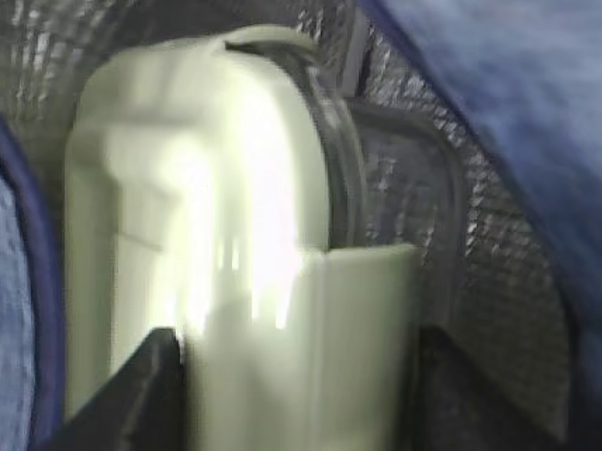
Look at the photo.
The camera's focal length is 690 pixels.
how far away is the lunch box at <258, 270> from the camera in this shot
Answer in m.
I'd estimate 0.10 meters.

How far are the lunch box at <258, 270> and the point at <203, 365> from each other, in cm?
Roughly 2 centimeters.

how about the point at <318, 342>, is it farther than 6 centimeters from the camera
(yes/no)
yes

